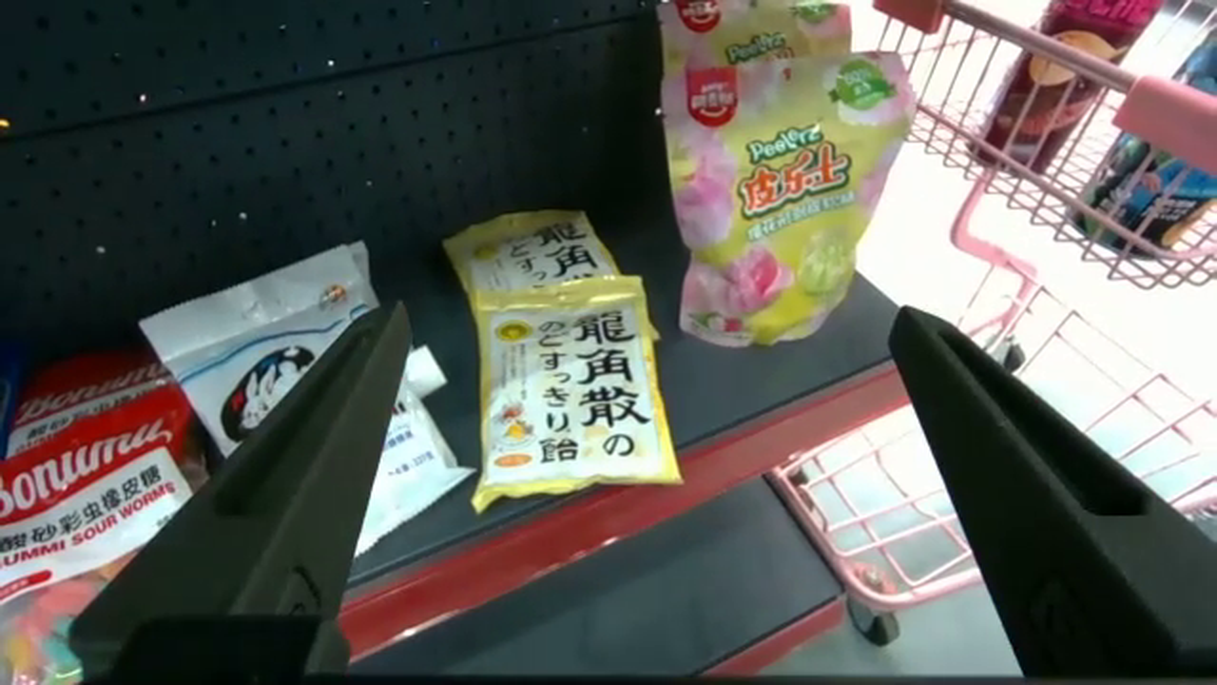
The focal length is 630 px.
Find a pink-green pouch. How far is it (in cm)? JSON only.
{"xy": [780, 172], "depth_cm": 41.8}
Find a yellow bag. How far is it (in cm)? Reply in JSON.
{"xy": [569, 389], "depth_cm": 43.4}
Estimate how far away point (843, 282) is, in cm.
48.9
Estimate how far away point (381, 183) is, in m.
0.517
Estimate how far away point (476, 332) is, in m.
0.499
